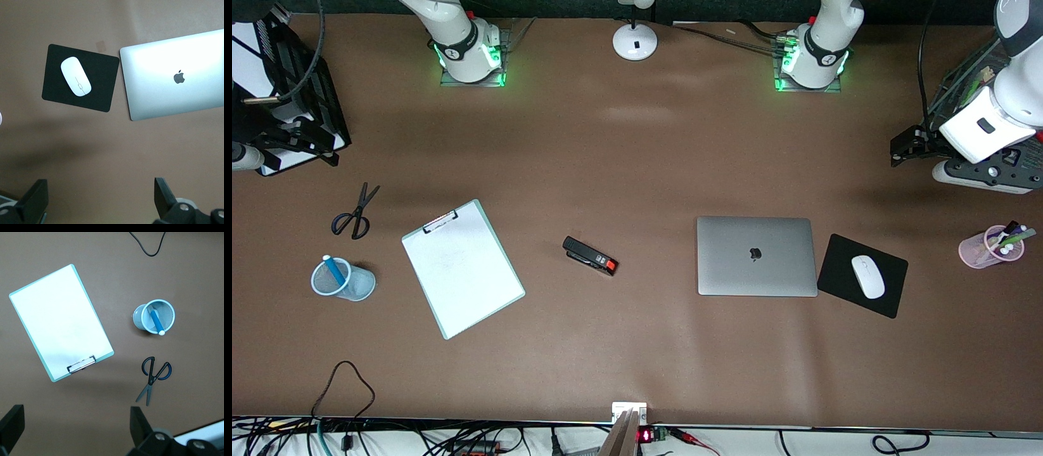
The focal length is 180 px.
How far are the tips of the gripper jaws from the blue marker at x=156, y=320?
0.395 meters
